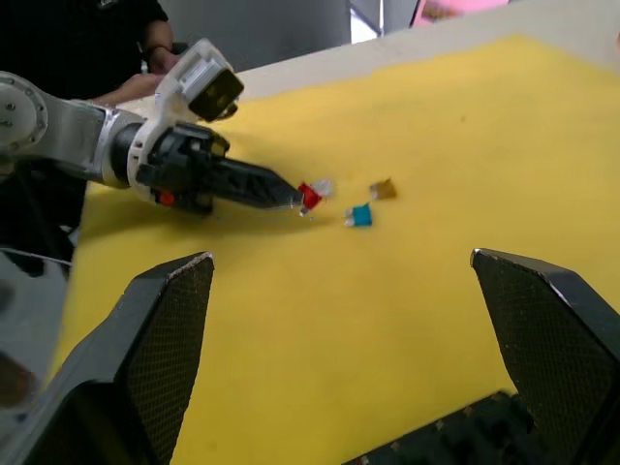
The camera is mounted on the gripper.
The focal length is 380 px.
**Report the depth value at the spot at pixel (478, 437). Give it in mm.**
I'd estimate 161 millimetres.

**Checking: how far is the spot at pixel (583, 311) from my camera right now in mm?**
Roughly 65 millimetres.

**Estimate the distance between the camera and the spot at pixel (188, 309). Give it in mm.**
Maybe 84 millimetres.

